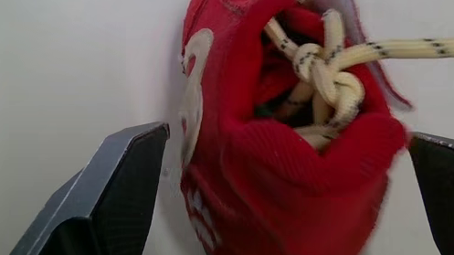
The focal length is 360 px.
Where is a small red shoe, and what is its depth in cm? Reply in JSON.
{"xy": [294, 138], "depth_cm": 7.5}
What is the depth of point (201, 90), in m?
0.09
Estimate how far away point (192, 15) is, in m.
0.14
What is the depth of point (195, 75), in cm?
10.1
